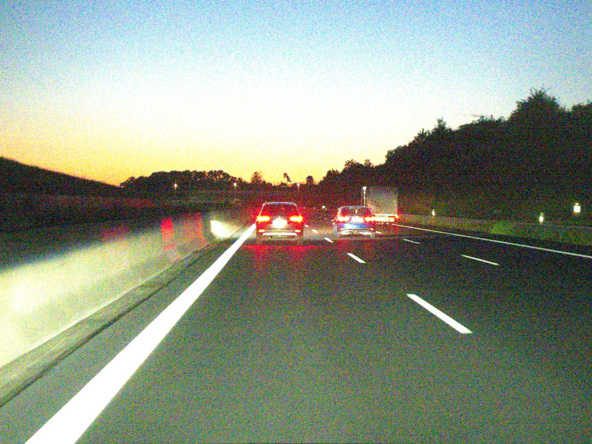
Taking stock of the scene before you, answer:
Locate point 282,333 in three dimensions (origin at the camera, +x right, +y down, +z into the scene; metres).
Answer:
(-0.16, 1.30, 14.97)

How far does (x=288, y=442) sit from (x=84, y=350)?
5.49 m

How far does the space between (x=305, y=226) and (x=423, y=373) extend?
3298 centimetres

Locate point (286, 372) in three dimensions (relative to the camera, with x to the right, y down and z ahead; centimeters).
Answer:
(-8, 135, 1150)

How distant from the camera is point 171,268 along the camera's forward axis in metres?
27.4

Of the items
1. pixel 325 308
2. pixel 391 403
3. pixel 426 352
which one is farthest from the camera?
pixel 325 308

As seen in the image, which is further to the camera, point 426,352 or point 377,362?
point 426,352

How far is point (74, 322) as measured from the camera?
15.0 metres

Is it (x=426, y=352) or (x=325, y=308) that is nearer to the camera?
(x=426, y=352)

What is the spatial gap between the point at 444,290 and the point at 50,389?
42.7 ft

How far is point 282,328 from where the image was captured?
15.5 m

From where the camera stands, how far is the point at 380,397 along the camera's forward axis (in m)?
10.1

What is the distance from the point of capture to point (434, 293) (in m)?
21.6

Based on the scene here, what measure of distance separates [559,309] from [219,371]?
8658 mm

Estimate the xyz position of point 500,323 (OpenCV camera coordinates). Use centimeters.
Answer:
(266, 131, 1648)

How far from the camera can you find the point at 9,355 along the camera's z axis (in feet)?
38.0

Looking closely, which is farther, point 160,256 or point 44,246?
point 160,256

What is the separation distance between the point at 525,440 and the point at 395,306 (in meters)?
10.6

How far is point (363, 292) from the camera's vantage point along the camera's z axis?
21528 mm

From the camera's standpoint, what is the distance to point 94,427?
8.63m

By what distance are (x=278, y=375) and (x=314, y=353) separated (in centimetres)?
162

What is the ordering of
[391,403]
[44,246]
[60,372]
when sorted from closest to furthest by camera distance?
[391,403] → [60,372] → [44,246]

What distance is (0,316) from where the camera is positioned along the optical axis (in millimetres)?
11924
